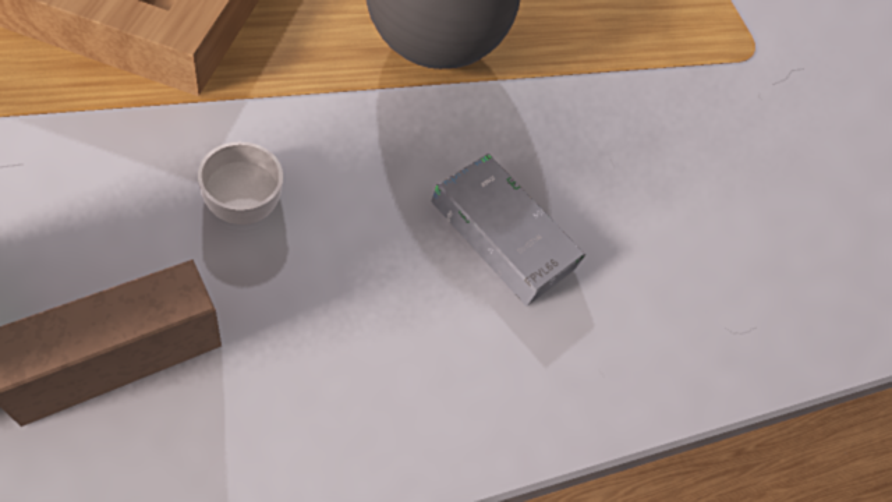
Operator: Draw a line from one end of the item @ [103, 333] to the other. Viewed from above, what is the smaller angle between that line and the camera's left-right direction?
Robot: About 29 deg
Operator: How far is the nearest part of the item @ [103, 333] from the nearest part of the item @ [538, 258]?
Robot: About 0.097 m
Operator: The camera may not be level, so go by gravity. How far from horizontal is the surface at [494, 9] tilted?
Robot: About 64 deg
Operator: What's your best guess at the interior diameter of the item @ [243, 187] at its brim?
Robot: About 0.028 m
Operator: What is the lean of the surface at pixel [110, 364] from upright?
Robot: About 0 deg
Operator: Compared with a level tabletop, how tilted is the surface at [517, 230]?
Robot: About 0 deg
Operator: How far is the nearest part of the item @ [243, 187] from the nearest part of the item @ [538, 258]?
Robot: About 0.059 m
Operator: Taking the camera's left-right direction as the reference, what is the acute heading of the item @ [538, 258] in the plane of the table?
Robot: About 49 deg
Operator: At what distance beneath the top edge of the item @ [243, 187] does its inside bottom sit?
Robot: About 0.010 m
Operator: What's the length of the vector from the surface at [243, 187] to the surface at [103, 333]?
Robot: About 0.085 m
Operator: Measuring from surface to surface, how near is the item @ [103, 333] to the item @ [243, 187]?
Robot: About 0.031 m
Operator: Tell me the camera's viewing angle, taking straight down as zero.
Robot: About 31 deg
